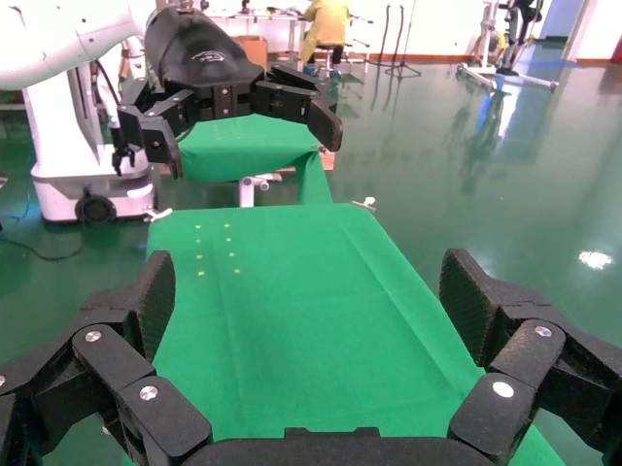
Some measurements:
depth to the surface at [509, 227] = 7.8 feet
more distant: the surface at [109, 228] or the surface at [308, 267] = The surface at [109, 228]
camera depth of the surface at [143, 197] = 7.0 feet
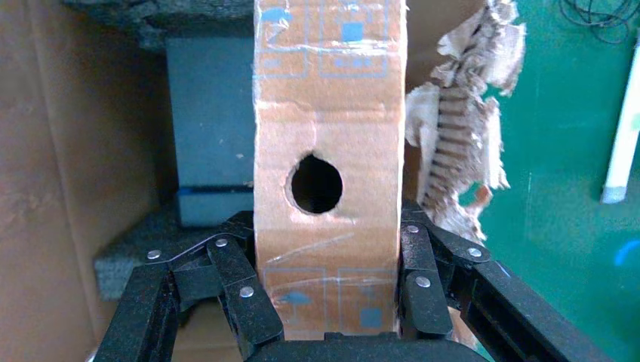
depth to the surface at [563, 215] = 1.3 feet
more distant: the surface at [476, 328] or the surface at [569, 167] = The surface at [569, 167]
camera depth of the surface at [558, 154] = 1.3 feet
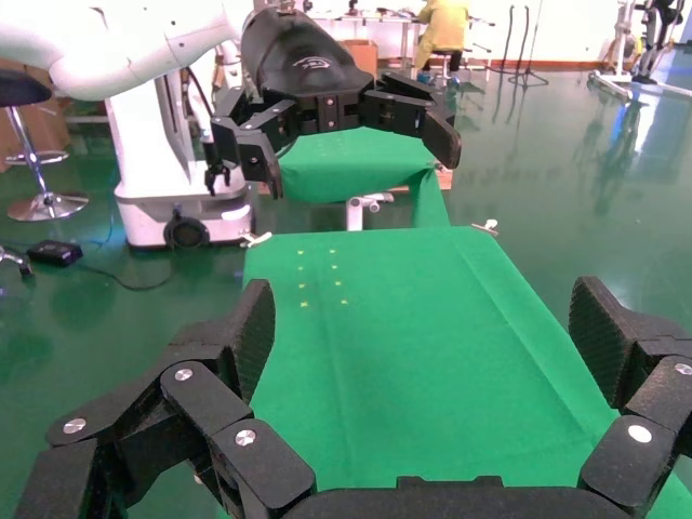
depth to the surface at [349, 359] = 2.7 feet
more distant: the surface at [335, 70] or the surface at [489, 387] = The surface at [489, 387]
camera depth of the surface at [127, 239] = 7.8 feet
